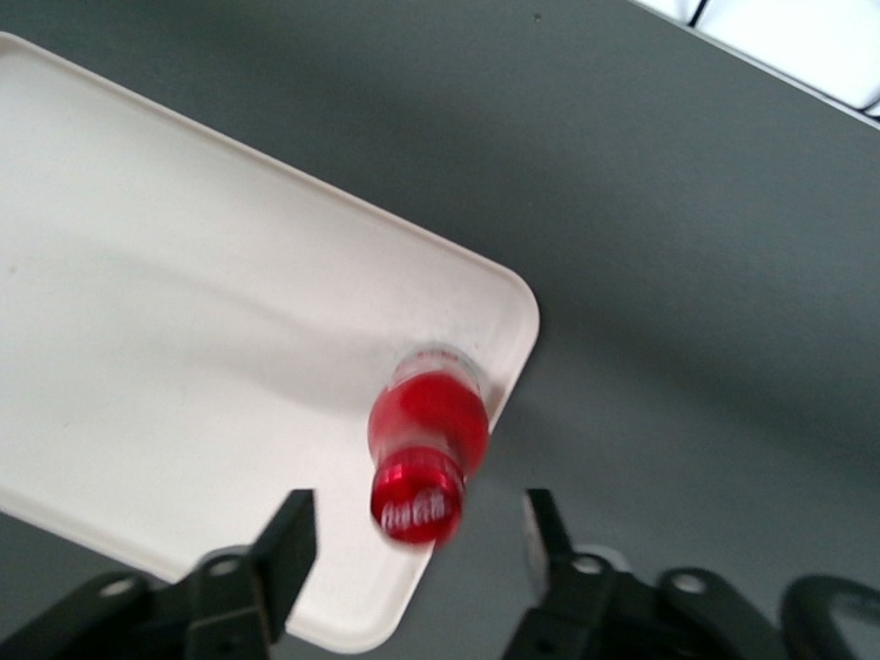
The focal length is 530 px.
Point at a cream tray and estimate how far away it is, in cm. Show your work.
Location: (165, 316)
Edges: (111, 558), (278, 163)
Apparent size = √((278 - 111)² + (558 - 163)²) = 429 px
Real size ≈ 27.5 cm
Depth = focal length × real size / apparent size = 530 × 27.5 / 429 = 34.0 cm
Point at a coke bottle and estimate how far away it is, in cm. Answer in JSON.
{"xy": [429, 440], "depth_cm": 17.3}
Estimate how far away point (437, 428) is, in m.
0.20
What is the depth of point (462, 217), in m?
0.33
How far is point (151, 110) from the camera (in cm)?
31.4
